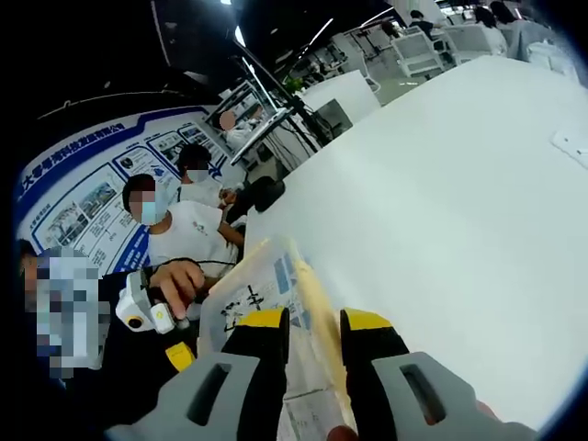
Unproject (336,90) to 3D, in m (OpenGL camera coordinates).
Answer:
(0.197, 1.228, -1.479)

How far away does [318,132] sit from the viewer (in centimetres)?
79.3

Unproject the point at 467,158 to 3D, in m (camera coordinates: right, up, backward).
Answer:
(0.213, 0.092, -0.200)

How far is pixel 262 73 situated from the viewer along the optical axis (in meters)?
0.580

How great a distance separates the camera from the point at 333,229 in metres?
0.284

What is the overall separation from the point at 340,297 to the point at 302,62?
542.2 cm

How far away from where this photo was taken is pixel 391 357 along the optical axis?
0.183ft

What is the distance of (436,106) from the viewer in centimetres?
31.3

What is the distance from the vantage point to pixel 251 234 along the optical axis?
0.443m

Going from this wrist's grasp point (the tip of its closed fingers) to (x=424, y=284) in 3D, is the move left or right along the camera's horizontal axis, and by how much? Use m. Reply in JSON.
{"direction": "right", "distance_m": 0.094}

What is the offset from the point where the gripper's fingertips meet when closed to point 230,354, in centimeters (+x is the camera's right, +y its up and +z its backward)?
(-4.4, 0.5, 7.1)

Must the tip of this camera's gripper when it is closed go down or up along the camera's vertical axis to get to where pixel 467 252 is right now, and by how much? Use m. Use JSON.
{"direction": "up", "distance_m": 0.028}

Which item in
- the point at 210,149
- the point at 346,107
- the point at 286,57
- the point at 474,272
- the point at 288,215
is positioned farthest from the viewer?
the point at 286,57

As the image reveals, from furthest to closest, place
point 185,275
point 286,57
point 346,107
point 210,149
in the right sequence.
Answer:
point 286,57 > point 210,149 > point 346,107 > point 185,275

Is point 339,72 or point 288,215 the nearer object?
point 288,215

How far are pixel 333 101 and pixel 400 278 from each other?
1.838 metres

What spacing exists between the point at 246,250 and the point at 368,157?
32.2 centimetres

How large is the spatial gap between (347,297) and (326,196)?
0.196 m

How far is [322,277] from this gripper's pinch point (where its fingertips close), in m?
0.116

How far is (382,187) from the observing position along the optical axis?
272 mm

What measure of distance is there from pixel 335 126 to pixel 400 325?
2.057 m

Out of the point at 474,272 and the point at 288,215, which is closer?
the point at 474,272

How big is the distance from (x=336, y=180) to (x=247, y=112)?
14.627 ft

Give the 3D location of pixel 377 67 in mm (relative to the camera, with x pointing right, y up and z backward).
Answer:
(1417, 3587, -3222)

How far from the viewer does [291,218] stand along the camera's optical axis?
373mm

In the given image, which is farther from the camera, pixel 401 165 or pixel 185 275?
pixel 401 165

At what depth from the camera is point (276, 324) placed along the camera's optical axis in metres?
0.082
